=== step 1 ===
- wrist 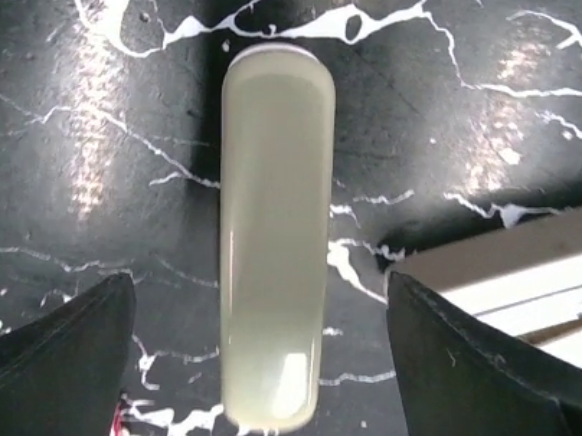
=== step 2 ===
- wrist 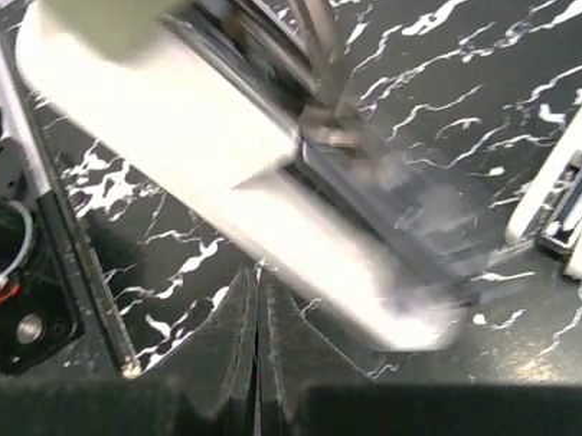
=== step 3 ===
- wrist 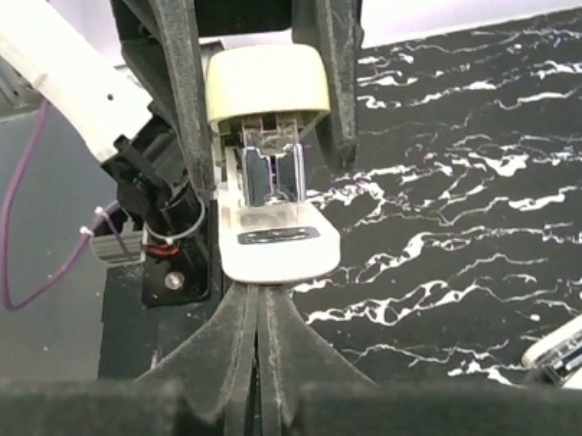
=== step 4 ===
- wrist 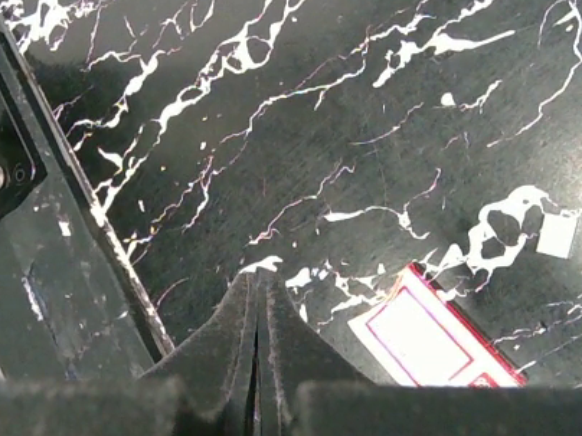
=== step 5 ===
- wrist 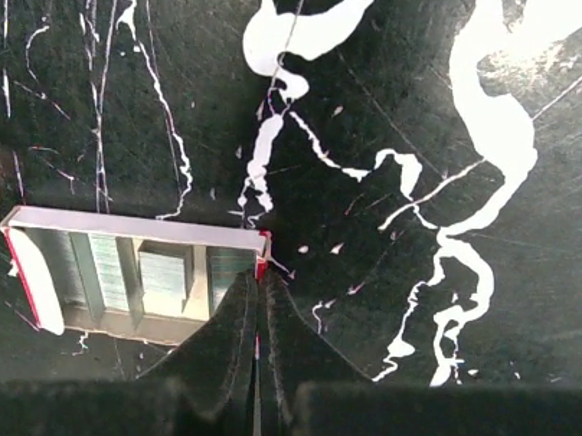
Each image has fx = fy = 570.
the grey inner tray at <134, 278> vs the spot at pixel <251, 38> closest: spot at pixel <251, 38>
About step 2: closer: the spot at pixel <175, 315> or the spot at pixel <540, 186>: spot at pixel <540, 186>
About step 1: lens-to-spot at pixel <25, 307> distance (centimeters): 19.9
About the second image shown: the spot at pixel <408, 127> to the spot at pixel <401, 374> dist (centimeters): 15.7
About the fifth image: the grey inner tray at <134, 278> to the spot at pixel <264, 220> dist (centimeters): 4.3
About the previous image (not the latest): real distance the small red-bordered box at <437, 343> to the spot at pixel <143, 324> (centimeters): 17.3
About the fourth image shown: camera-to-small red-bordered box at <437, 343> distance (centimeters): 24.5
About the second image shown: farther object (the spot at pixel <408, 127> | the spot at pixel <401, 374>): spot at pixel <408, 127>
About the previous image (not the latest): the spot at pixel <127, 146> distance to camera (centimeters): 33.9
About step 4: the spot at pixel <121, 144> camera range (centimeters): 34.1
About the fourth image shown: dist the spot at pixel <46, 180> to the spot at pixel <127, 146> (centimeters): 7.4
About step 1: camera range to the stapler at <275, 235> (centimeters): 14.2
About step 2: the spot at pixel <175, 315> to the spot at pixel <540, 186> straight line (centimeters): 23.6
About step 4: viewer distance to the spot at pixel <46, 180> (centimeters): 37.1
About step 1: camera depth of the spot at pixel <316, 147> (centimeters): 13.7
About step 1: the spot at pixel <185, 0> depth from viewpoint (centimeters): 16.0
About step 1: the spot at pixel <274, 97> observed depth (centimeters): 13.4
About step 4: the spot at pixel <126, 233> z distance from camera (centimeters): 33.7
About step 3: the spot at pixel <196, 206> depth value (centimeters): 58.0
